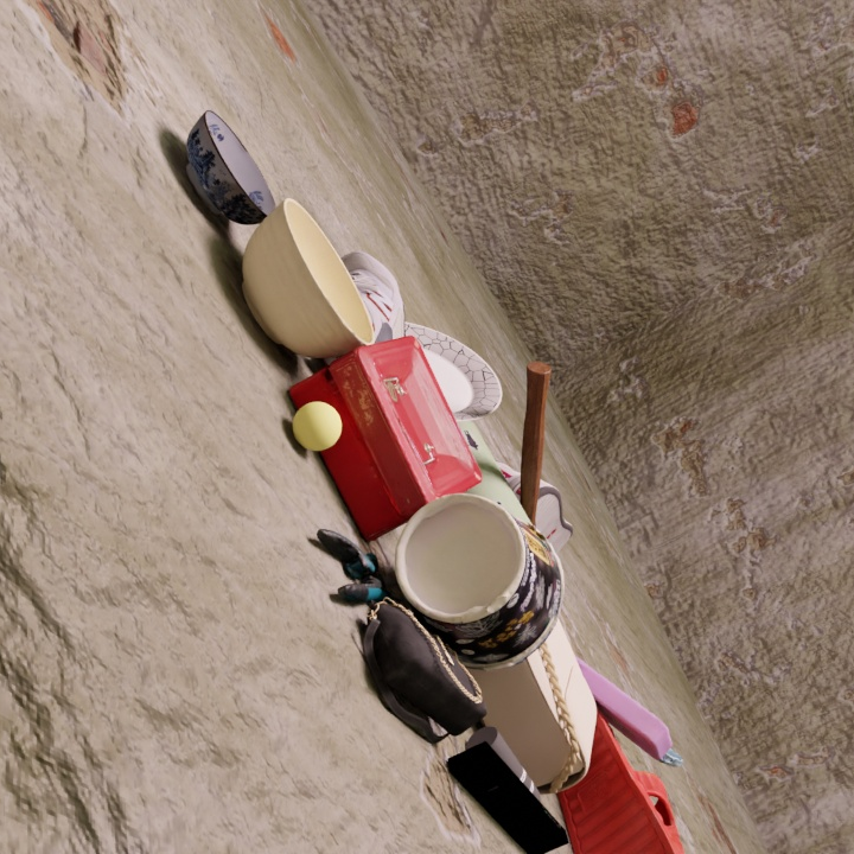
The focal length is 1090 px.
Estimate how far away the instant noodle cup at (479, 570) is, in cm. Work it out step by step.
Opposite edges: (418, 511), (544, 640)
Physical span ≈ 14.7 cm
Span in the image = √((544 - 418)² + (640 - 511)²) = 180 px
Depth = focal length · physical span / span in the image = 1090 · 14.7 / 180 = 89.0 cm
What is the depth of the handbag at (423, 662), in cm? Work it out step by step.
Opposite edges: (362, 622), (469, 730)
Physical span ≈ 11.4 cm
Span in the image = √((469 - 362)² + (730 - 622)²) = 152 px
Depth = focal length · physical span / span in the image = 1090 · 11.4 / 152 = 81.8 cm
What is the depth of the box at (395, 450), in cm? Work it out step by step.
Opposite edges: (346, 353), (425, 504)
Physical span ≈ 15.2 cm
Span in the image = √((425 - 346)² + (504 - 353)²) = 170 px
Depth = focal length · physical span / span in the image = 1090 · 15.2 / 170 = 97.5 cm
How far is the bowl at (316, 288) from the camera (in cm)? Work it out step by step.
Opposite edges: (270, 213), (340, 355)
Physical span ≈ 14.2 cm
Span in the image = √((340 - 270)² + (355 - 213)²) = 158 px
Depth = focal length · physical span / span in the image = 1090 · 14.2 / 158 = 98.0 cm
